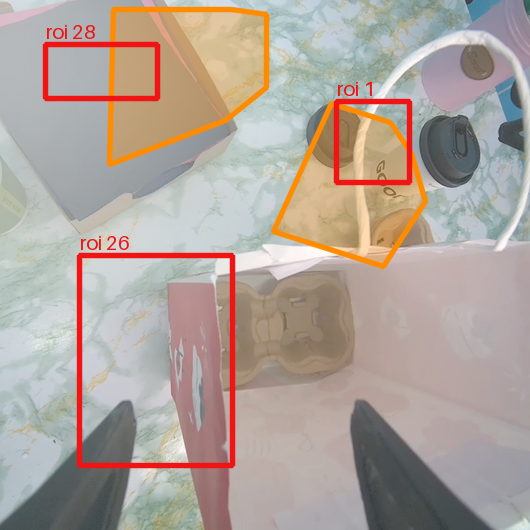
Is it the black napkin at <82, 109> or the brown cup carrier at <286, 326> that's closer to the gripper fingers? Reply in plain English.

Measured against the black napkin at <82, 109> and the brown cup carrier at <286, 326>, the gripper tips sit closer to the brown cup carrier.

